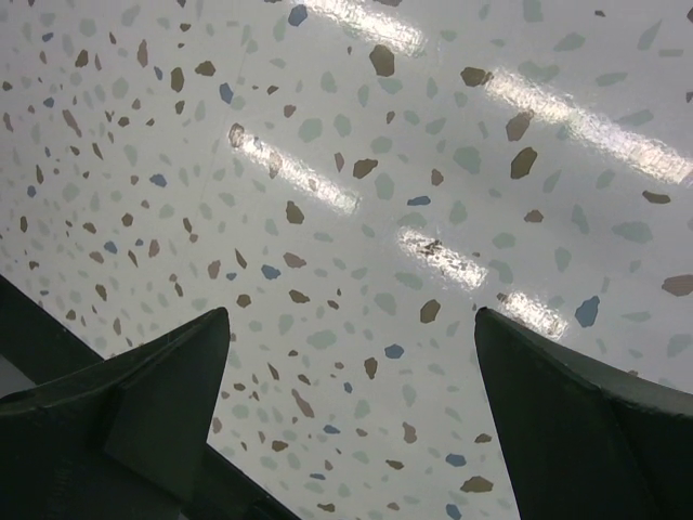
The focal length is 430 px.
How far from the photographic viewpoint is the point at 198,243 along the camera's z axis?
38.1cm

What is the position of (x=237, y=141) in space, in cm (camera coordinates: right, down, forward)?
(-9.3, -10.0, 33.8)

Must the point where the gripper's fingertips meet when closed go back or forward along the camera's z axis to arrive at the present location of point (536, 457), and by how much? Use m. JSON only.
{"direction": "back", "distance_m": 0.049}

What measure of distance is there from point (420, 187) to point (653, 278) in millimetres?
152

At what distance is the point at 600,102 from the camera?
23.9 centimetres

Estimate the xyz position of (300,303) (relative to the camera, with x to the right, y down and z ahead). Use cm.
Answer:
(-4.5, 3.1, 35.5)

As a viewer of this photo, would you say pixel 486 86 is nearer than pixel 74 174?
Yes

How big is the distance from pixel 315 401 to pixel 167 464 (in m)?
0.284

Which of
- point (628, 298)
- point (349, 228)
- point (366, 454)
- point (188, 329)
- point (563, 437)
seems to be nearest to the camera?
point (563, 437)

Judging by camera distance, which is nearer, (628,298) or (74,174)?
(628,298)

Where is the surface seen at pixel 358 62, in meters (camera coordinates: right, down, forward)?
(0.003, -0.138, 0.285)

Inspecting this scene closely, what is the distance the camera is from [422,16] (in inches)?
10.34

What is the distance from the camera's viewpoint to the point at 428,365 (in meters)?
0.325

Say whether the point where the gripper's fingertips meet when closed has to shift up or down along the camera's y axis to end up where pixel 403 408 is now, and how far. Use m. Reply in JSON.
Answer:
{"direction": "down", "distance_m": 0.097}

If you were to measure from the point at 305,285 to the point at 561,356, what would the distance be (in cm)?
26.4

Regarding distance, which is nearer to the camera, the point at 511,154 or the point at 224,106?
the point at 511,154

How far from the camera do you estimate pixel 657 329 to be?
10.13 inches

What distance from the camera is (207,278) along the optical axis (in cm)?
38.8

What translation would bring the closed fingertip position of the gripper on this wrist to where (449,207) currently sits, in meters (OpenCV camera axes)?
(0.065, -0.058, 0.138)

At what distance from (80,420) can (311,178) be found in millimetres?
269

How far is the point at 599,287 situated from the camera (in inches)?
10.40

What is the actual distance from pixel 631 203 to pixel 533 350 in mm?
192

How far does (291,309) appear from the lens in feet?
1.182

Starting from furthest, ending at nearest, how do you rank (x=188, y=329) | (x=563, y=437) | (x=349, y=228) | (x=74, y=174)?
(x=74, y=174)
(x=349, y=228)
(x=188, y=329)
(x=563, y=437)

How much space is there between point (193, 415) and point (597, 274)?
0.246 metres

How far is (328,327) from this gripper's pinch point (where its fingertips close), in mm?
205

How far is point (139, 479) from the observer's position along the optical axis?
3.45 inches
